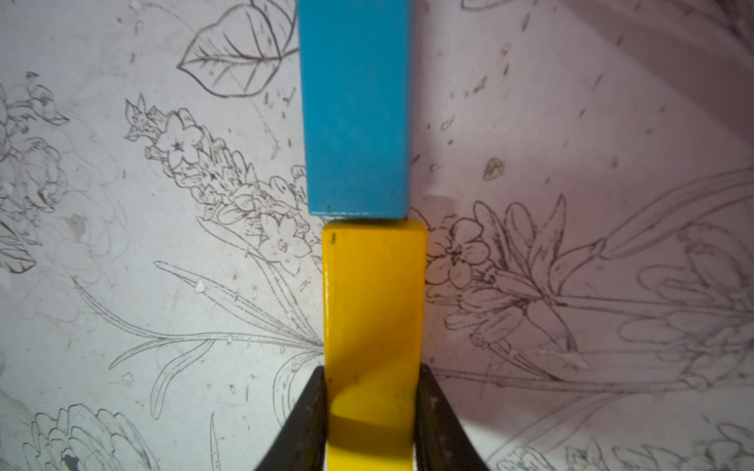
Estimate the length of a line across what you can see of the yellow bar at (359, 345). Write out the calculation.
Physical span: about 2.9 cm
Opposite edges: (324, 345), (420, 345)
Span in pixels = 420 - 324 = 96 px
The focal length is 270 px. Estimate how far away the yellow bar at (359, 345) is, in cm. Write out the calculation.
Depth = focal length * physical span / span in pixels = 270 * 2.9 / 96 = 8.2 cm
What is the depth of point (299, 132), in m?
0.090
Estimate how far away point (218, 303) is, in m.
0.113
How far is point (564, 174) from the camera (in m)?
0.075
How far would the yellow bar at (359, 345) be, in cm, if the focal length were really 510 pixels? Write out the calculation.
Depth = focal length * physical span / span in pixels = 510 * 2.9 / 96 = 15.4 cm
